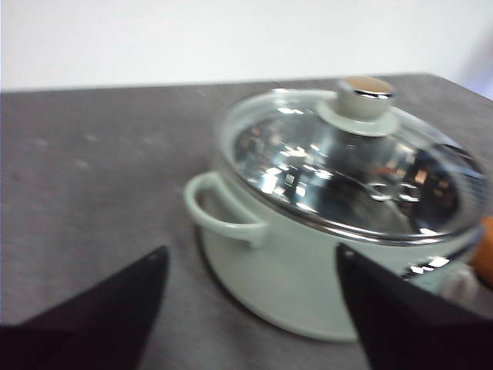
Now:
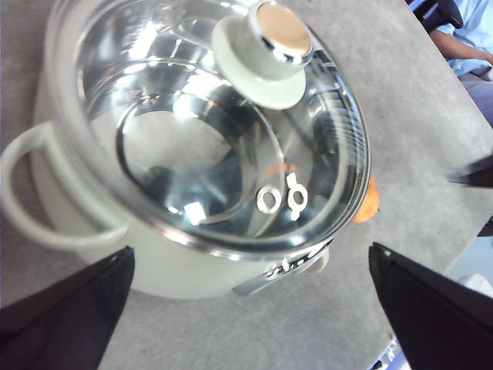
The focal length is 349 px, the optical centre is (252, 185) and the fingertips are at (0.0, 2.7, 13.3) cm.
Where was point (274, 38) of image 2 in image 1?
[361, 89]
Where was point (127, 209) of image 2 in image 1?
[267, 202]
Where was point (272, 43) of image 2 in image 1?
[360, 91]
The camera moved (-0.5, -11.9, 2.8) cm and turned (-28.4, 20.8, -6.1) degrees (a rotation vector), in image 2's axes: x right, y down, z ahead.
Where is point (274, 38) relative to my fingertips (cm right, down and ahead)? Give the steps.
In image 1: (361, 89)
Lens distortion: small
Corrected for the turn = (361, 89) rotated by (28.4, -20.8, 6.1) degrees = (264, -126)
Parallax in y = -126 - 38 = -164 px
Pixels from centre = -126 - 185 = -311 px
Depth = (focal length · move down - pixels from centre · move ahead) / parallax = (349 · (-11.9) - (-311) · 2.8) / (-164) = (-4153.1 - (-870.8)) / (-164) = -3282.3 / (-164) = 20.0 cm
Right of the camera = (x - centre x) · depth / focal length = (274 - 252) · 20.0 / 349 = 1.3 cm
Down from the camera = (y - centre y) · depth / focal length = (38 - 185) · 20.0 / 349 = -8.4 cm
From the fingertips = (right, down, depth) - fingertips = (1.3, -8.4, 20.0) - (0.0, 2.7, 13.3) = (1.3, -11.1, 6.7) cm
Would closing now pinch that exact spot? no
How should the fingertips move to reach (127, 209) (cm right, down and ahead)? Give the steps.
In image 1: (267, 202)
Lens distortion: small
Corrected for the turn = (267, 202) rotated by (28.4, -20.8, 6.1) degrees = (136, 5)
Parallax in y = 5 - 209 = -204 px
Pixels from centre = 5 - 185 = -180 px
Depth = (focal length · move down - pixels from centre · move ahead) / parallax = (349 · (-11.9) - (-180) · 2.8) / (-204) = (-4153.1 - (-504)) / (-204) = -3649.1 / (-204) = 17.9 cm
Right of the camera = (x - centre x) · depth / focal length = (127 - 252) · 17.9 / 349 = -6.4 cm
Down from the camera = (y - centre y) · depth / focal length = (209 - 185) · 17.9 / 349 = 1.2 cm
From the fingertips = (right, down, depth) - fingertips = (-6.4, 1.2, 17.9) - (0.0, 2.7, 13.3) = (-6.4, -1.5, 4.6) cm
Would closing now pinch that exact spot? no
